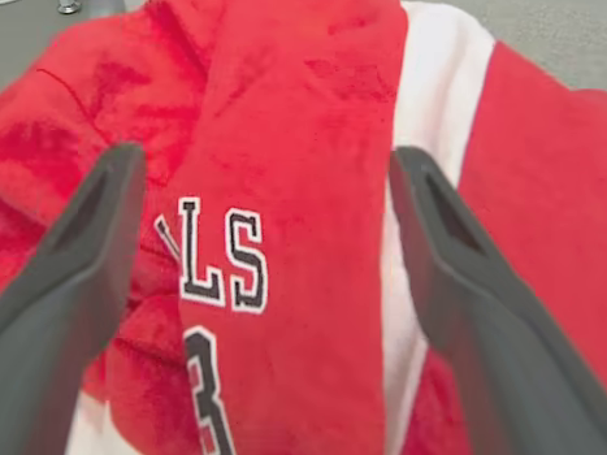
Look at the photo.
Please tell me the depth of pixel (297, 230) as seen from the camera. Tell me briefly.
Somewhere near 0.162 m.
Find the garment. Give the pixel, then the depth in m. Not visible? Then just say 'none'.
(298, 191), 0.168 m
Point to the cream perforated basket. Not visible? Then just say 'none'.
none
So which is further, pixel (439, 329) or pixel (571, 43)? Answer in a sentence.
Pixel (571, 43) is further away.
